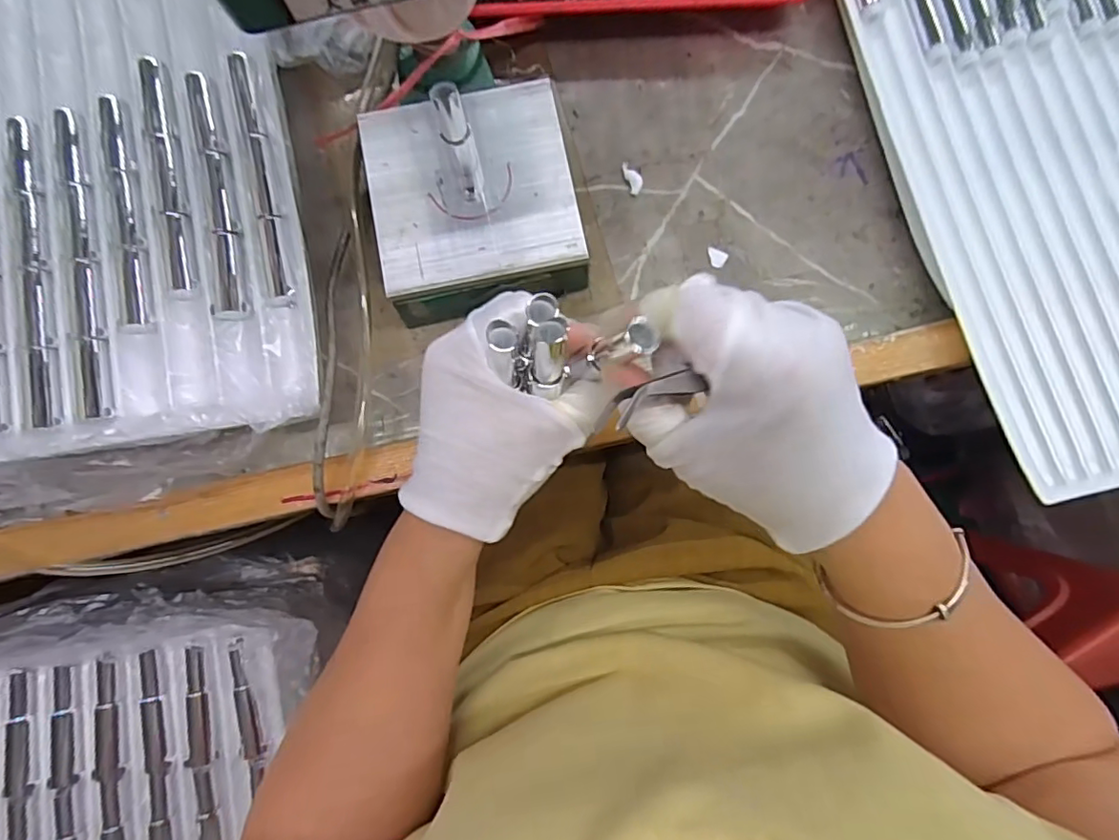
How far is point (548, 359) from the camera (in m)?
0.238
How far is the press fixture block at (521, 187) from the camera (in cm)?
33.6
